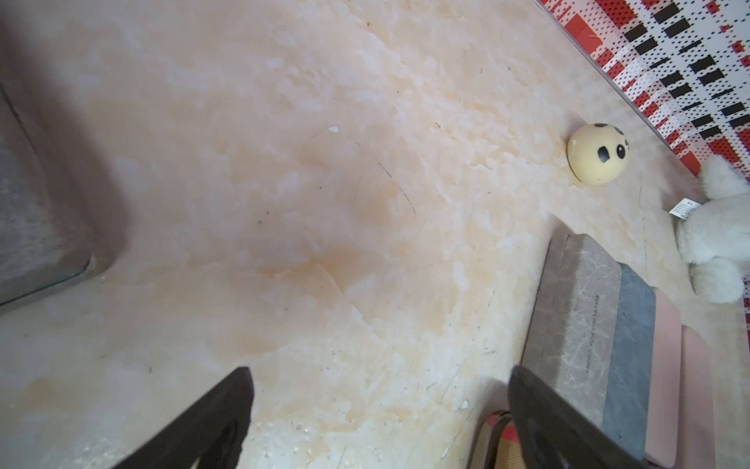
Horizontally, the panda ball is offset from the gripper to the right.
Depth-wise, along the approach, the panda ball lies in front of the fingers by 23.9 centimeters.
To line the gripper up with the panda ball in its own frame, it must move 3.8 centimeters up.
